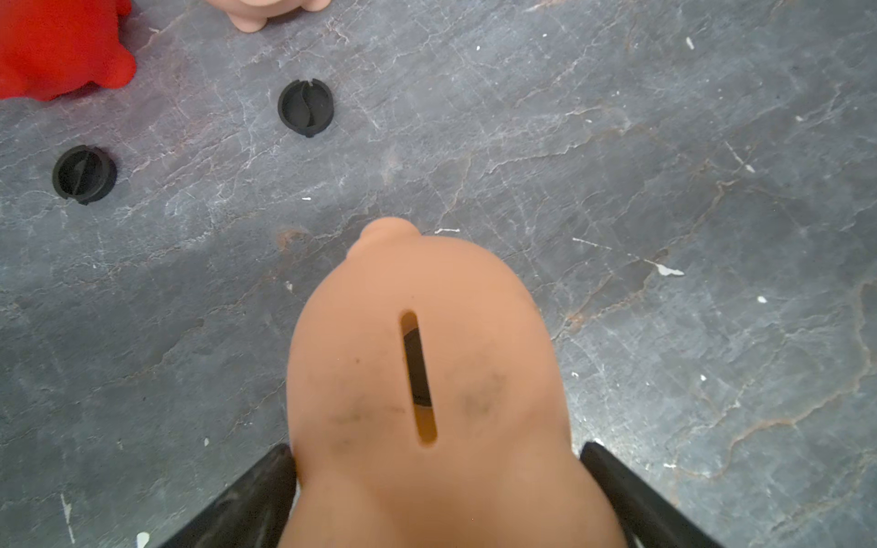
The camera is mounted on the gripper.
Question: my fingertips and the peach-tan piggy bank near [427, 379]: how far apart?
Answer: My estimate: 1.1 in.

